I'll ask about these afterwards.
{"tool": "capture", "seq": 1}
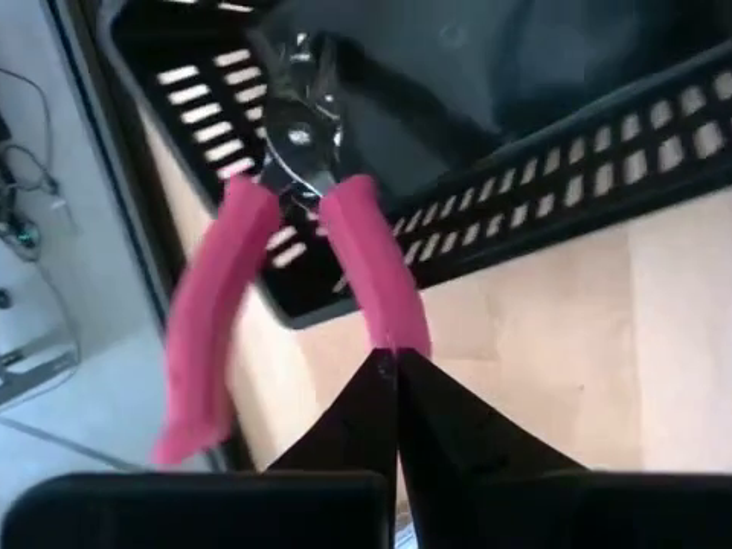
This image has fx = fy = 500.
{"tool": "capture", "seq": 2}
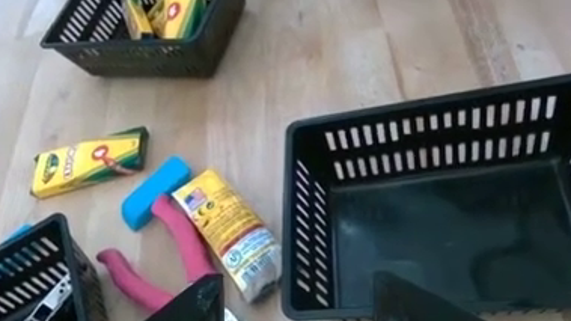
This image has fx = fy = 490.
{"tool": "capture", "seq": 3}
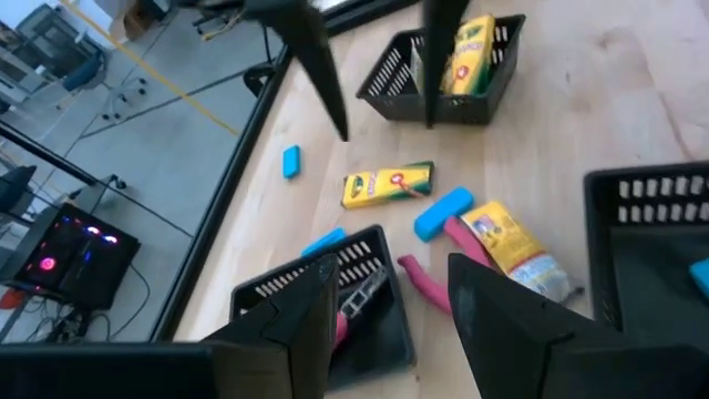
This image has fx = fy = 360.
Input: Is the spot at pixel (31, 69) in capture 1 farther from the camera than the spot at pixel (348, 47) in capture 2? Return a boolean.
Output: True
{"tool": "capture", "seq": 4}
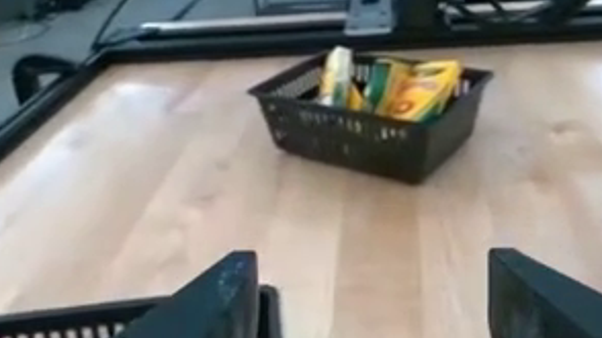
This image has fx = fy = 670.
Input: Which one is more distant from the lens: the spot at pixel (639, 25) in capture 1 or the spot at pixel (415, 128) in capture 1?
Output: The spot at pixel (415, 128) in capture 1.
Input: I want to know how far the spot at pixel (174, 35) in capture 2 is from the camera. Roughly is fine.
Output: 378 mm.
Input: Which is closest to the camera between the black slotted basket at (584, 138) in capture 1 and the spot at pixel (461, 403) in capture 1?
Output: The spot at pixel (461, 403) in capture 1.
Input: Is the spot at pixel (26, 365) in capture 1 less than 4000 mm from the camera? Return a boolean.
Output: True
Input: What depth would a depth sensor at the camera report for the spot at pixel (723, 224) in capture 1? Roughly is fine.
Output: 139 mm.
